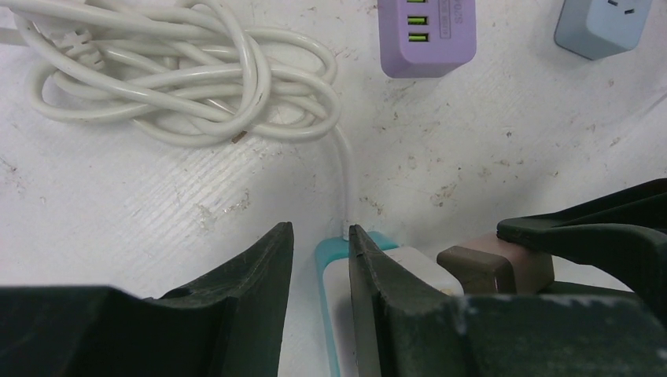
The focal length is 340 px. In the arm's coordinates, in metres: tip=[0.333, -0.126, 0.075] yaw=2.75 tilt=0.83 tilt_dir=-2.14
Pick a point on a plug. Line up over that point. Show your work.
Plug: pixel (601, 23)
Where the gripper would land: (303, 211)
Error right in the picture ~ 0.188 m
Error up in the picture ~ 0.121 m
Picture right, in the arm's axes = (cos(yaw), sin(yaw)) = (cos(2.75), sin(2.75)) = (-0.924, 0.382)
Picture up, in the arm's axes = (-sin(yaw), cos(yaw)) = (-0.382, -0.924)
Move = error right * picture right + error up * picture up = 0.188 * (-0.924, 0.382) + 0.121 * (-0.382, -0.924) = (-0.220, -0.040) m
Target = tip + move = (0.333, -0.126) + (-0.220, -0.040) = (0.113, -0.166) m
Distance to move = sqrt((-0.220)**2 + (-0.040)**2) = 0.224 m
Lined up already (within 0.02 m)? 0.224 >= 0.02, so no
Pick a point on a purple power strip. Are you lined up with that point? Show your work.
Purple power strip: pixel (429, 27)
Where the gripper would land: (303, 211)
Error right in the picture ~ 0.069 m
Error up in the picture ~ 0.108 m
Picture right, in the arm's axes = (cos(yaw), sin(yaw)) = (cos(2.75), sin(2.75)) = (-0.924, 0.382)
Picture up, in the arm's axes = (-sin(yaw), cos(yaw)) = (-0.382, -0.924)
Move = error right * picture right + error up * picture up = 0.069 * (-0.924, 0.382) + 0.108 * (-0.382, -0.924) = (-0.105, -0.073) m
Target = tip + move = (0.333, -0.126) + (-0.105, -0.073) = (0.228, -0.199) m
Distance to move = sqrt((-0.105)**2 + (-0.073)**2) = 0.128 m
Lined up (within 0.02 m)? 0.128 >= 0.02, so no
